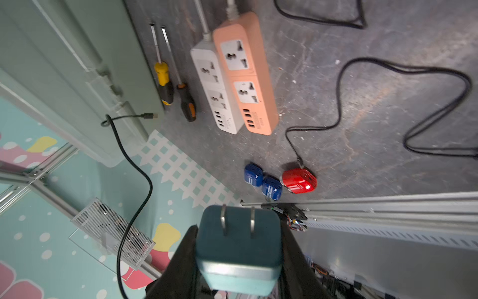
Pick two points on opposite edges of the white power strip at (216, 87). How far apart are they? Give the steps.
Physical size ≈ 15.9 cm
Opposite edges: (200, 42), (234, 134)
Size in the image = sqrt((234 - 200)^2 + (134 - 42)^2) = 98 px
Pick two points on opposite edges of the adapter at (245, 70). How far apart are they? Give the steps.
Physical size ≈ 5.7 cm
Opposite edges: (226, 74), (268, 66)
Size in the image = sqrt((268 - 226)^2 + (74 - 66)^2) = 43 px
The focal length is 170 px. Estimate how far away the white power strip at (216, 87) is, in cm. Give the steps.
Distance = focal length * physical size / size in the image = 170 * 15.9 / 98 = 27.6 cm
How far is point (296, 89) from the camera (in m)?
0.23
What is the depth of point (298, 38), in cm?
18.4
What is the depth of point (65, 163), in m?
0.69
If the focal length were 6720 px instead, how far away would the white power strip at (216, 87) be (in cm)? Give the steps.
Distance = focal length * physical size / size in the image = 6720 * 15.9 / 98 = 1090.3 cm
